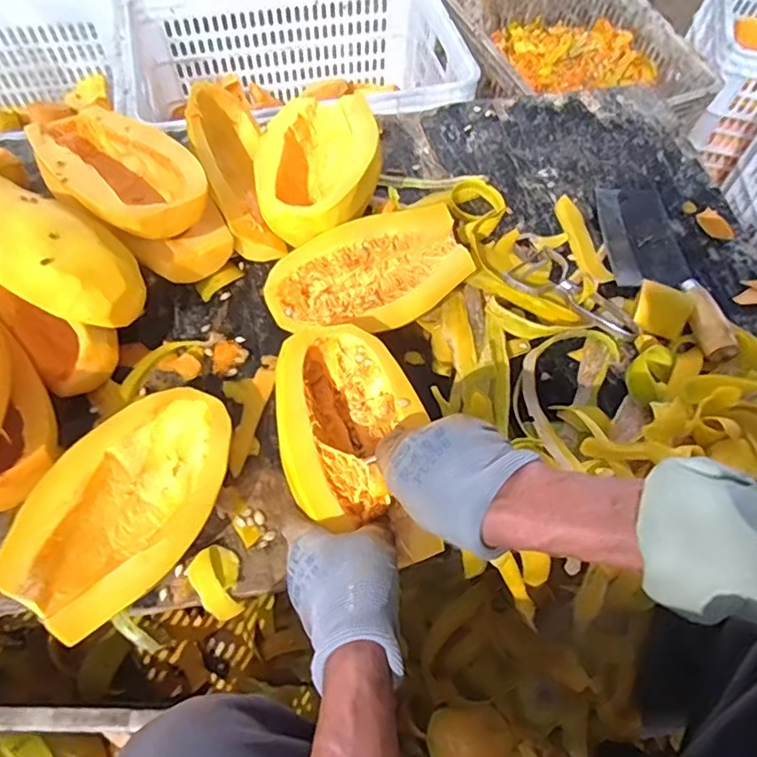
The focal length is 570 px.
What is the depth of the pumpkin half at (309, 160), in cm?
65.0
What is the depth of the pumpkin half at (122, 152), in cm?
59.5
